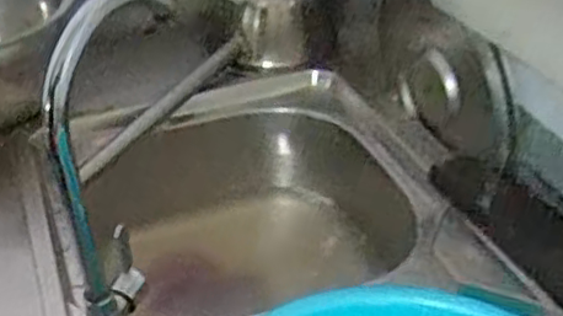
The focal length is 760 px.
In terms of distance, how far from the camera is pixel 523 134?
2.483 feet

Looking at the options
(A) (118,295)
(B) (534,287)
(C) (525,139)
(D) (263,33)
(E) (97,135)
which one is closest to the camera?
(A) (118,295)

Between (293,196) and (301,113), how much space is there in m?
0.112

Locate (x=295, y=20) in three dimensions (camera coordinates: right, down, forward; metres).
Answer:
(0.017, -0.182, 1.018)

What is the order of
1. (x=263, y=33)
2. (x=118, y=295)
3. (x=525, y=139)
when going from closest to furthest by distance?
1. (x=118, y=295)
2. (x=525, y=139)
3. (x=263, y=33)

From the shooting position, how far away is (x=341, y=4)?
3.266 feet

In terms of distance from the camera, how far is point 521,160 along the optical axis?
0.761 m

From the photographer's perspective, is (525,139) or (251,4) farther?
(251,4)

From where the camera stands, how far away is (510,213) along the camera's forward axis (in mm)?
784

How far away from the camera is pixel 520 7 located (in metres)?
0.814

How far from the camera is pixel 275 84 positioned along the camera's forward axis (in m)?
0.996

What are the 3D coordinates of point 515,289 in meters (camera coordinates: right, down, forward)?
(0.201, 0.114, 0.693)

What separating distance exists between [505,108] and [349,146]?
25.4 centimetres

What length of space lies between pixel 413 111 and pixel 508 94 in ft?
0.509

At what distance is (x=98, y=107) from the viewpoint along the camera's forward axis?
0.943 m

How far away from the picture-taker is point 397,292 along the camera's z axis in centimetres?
58.8

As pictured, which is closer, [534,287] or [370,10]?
[534,287]

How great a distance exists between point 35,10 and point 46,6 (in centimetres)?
1.7

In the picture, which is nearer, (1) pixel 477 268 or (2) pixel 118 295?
(2) pixel 118 295

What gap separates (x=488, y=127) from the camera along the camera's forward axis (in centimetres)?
81.1

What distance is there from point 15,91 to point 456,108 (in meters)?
0.505

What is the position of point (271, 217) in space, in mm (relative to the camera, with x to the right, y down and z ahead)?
(-15, 77, 995)

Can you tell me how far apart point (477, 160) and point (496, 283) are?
0.552ft
